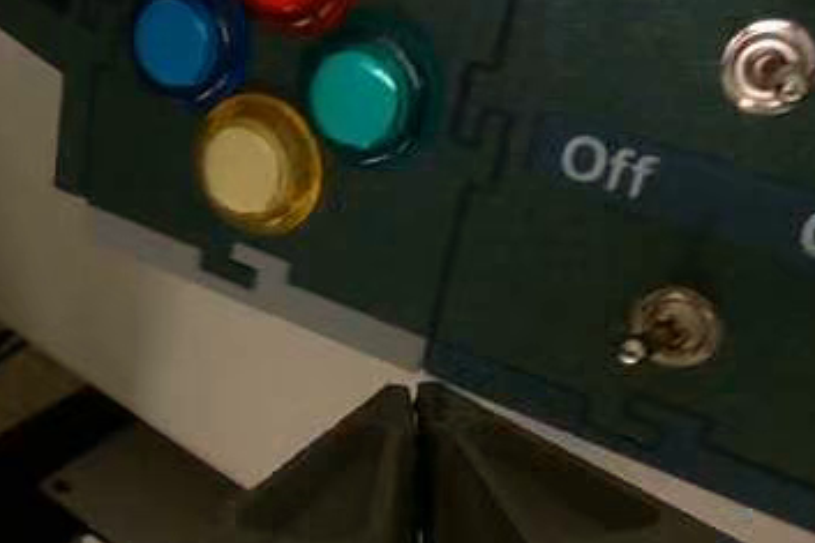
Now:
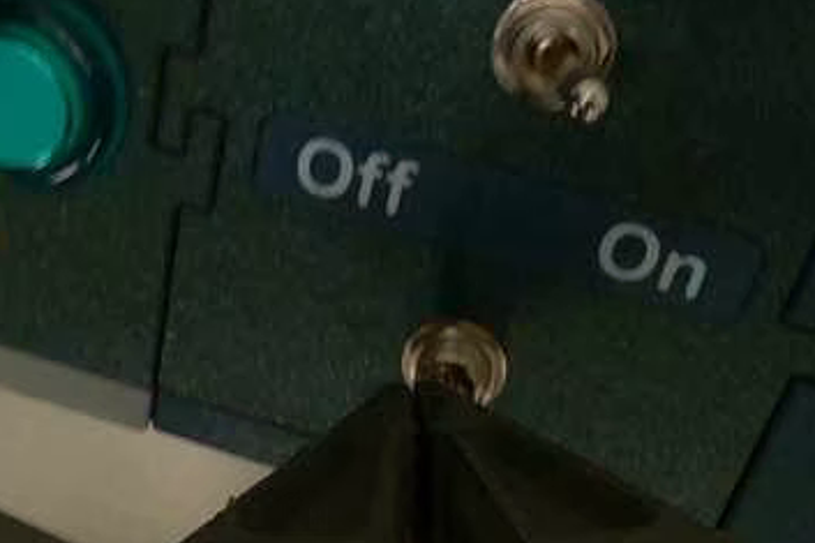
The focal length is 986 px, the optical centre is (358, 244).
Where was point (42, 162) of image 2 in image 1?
[370, 147]
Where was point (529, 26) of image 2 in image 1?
[751, 50]
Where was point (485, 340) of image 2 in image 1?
[705, 306]
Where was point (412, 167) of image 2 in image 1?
[652, 160]
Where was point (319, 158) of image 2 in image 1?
[580, 150]
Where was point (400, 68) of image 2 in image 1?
[648, 82]
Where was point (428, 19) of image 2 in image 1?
[672, 45]
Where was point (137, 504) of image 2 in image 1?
hidden
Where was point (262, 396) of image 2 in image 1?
[515, 347]
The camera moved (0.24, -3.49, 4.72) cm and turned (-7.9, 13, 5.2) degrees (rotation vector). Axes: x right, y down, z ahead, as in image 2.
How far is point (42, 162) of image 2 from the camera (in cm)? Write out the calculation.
In image 1: (370, 147)
Lens distortion: small
With the camera's turn undone = (370, 147) rotated by (7.9, -13, -5.2) degrees = (125, 12)
Parallax in y = 12 - 162 = -150 px
Pixels from centre = 12 - 244 = -232 px
Depth = (focal length × move down - pixels from centre × move ahead) / parallax = (986 × (-3.49) - (-232) × 4.72) / (-150) = (-3441.14 - (-1095.04)) / (-150) = -2346.1 / (-150) = 15.6 cm
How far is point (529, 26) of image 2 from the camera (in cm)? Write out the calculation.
In image 1: (751, 50)
Lens distortion: small
With the camera's turn undone = (751, 50) rotated by (7.9, -13, -5.2) degrees = (495, -105)
Parallax in y = -105 - 26 = -131 px
Pixels from centre = -105 - 244 = -349 px
Depth = (focal length × move down - pixels from centre × move ahead) / parallax = (986 × (-3.49) - (-349) × 4.72) / (-131) = (-3441.14 - (-1647.28)) / (-131) = -1793.86 / (-131) = 13.7 cm
